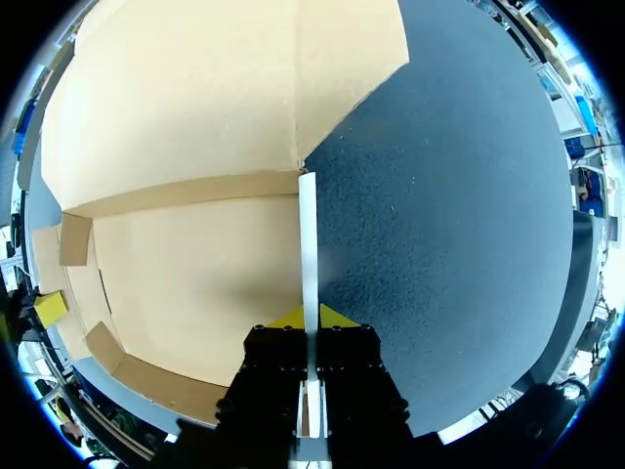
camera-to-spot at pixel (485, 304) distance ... 11.5 centimetres.
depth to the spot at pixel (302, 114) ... 10.1 centimetres.
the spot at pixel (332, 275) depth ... 10.9 centimetres.
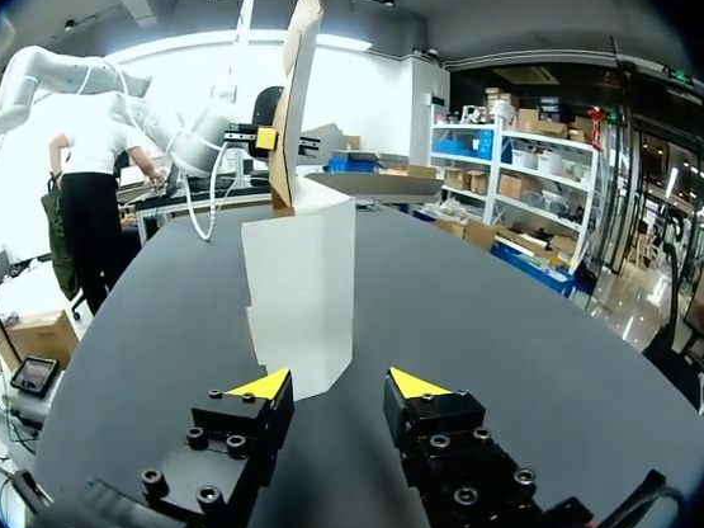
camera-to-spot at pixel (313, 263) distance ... 14.3 centimetres.
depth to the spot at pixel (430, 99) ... 312.0 centimetres.
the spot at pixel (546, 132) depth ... 173.9 centimetres.
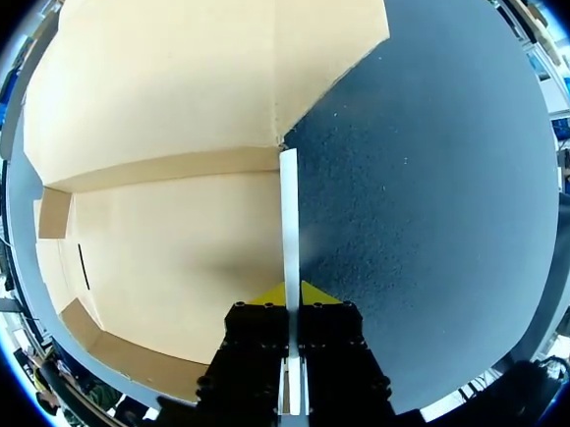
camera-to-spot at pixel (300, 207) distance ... 10.5 centimetres.
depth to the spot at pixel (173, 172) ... 10.5 centimetres.
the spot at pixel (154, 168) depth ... 10.5 centimetres.
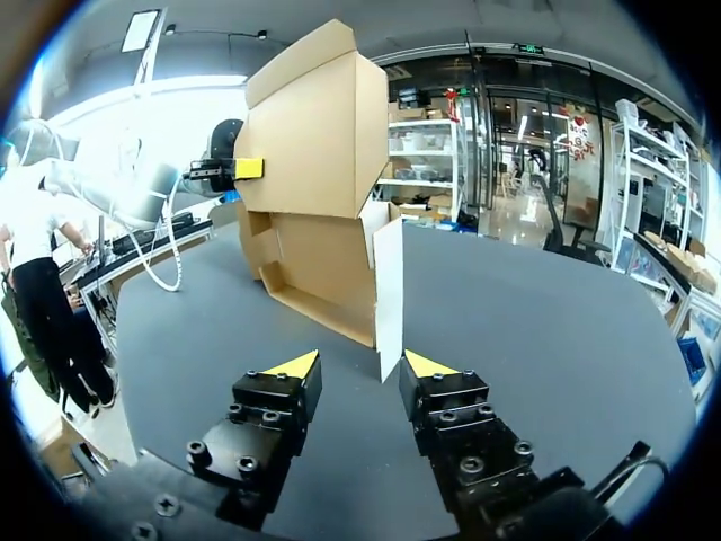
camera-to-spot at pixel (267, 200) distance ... 24.2 centimetres.
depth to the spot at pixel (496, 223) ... 323.4 centimetres.
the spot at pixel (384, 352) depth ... 18.6 centimetres.
